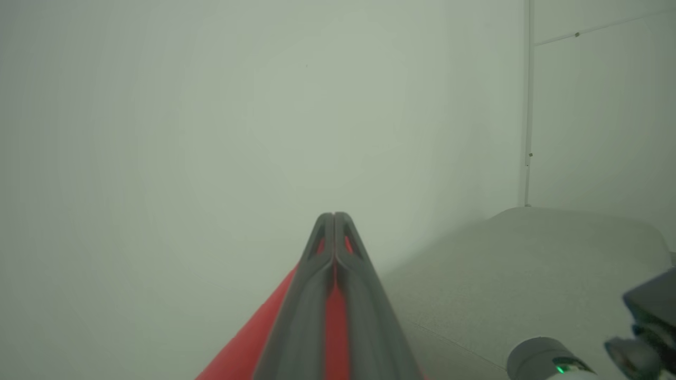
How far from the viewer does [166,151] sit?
1.242 feet

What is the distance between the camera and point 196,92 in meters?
0.389

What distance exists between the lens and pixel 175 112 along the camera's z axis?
1.239ft

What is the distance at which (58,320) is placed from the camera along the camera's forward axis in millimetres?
324

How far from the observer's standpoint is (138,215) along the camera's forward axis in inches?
14.54

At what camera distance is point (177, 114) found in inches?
14.94

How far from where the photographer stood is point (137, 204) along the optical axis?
367 mm

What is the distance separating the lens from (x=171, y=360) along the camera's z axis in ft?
1.368

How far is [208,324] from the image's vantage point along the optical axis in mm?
447
